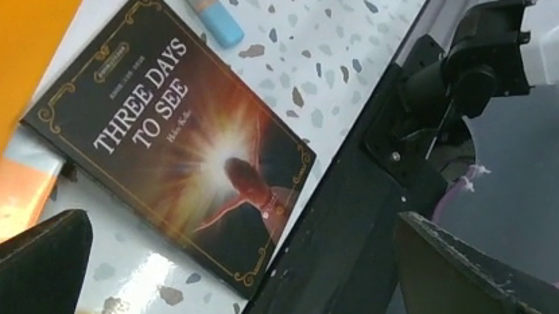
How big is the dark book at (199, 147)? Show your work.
Actual size ≈ 20.5 cm
Endpoints: (83, 52), (287, 219)
Size in pixels = √((287 − 83)² + (219 − 52)²) = 264 px
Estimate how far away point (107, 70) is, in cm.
35.9
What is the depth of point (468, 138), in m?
0.605
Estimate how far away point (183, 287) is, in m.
0.383
